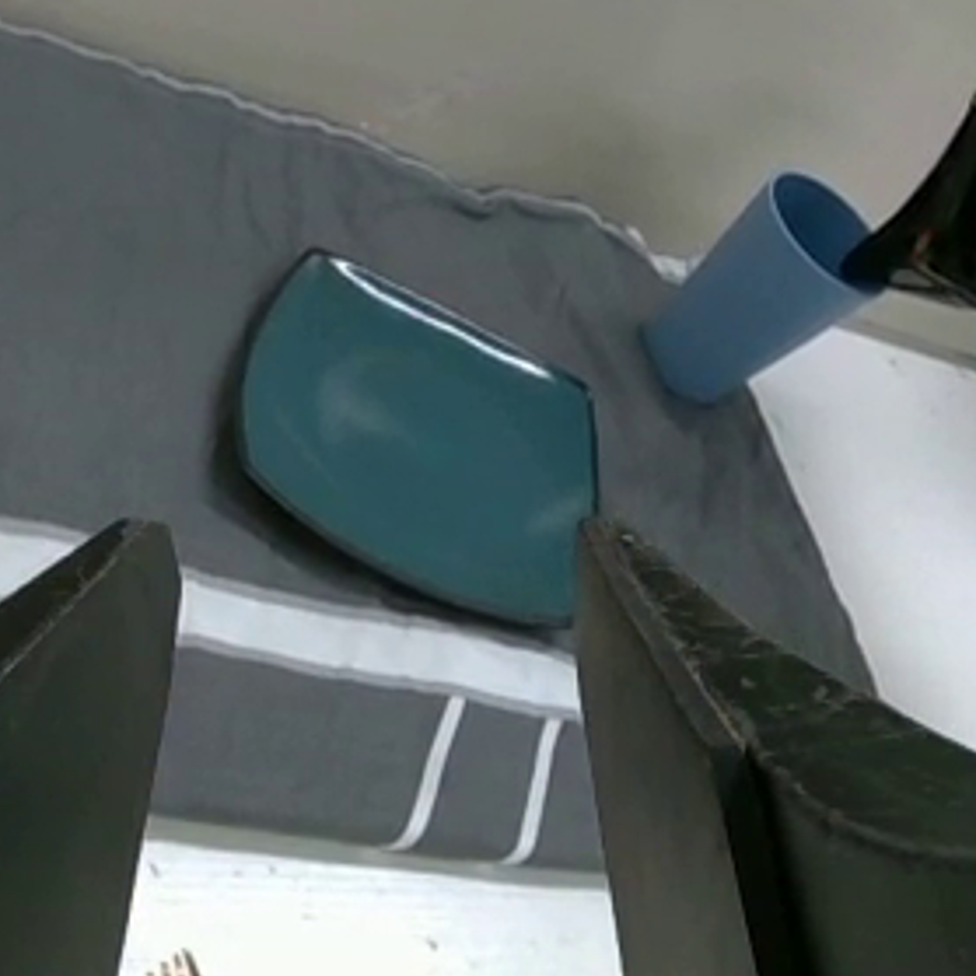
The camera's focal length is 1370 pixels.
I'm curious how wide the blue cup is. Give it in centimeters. Close to 7.0 cm.
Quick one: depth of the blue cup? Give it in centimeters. Its depth is about 73.2 cm.
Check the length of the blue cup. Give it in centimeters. around 14.1 cm
